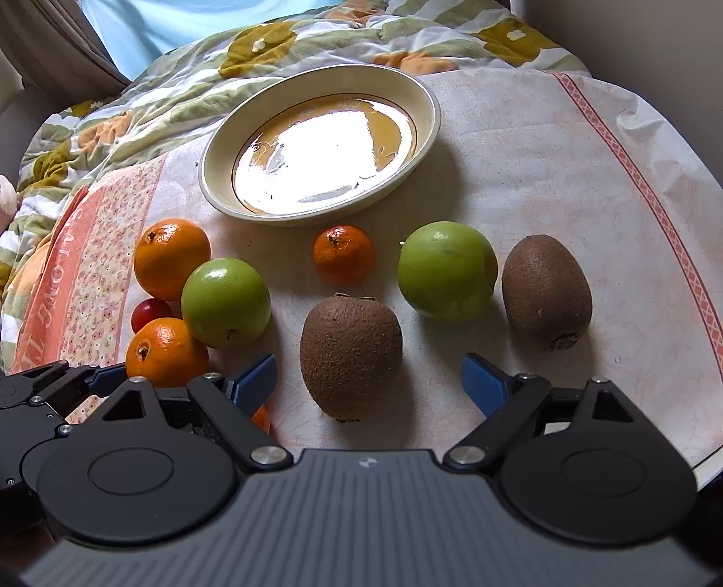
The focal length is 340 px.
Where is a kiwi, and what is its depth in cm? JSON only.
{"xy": [351, 355], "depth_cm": 15.2}
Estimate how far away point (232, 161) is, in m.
0.280
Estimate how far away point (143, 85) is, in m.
0.926
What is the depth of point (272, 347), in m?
0.202
